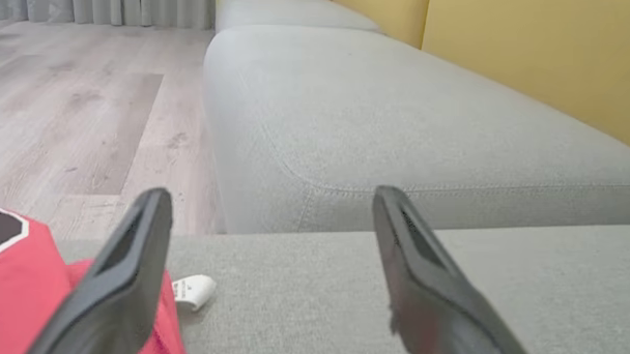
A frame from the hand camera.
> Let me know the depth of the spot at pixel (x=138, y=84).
201.4 cm.
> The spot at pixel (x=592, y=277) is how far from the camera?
35.8 cm.
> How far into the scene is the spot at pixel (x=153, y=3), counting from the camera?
333.0 cm.
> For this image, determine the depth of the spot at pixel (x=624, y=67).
84.5 cm.
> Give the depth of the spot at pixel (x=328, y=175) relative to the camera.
57.7 cm.
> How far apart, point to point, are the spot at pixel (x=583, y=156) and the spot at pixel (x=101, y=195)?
97.1 cm.
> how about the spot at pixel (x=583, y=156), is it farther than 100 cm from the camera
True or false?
False.
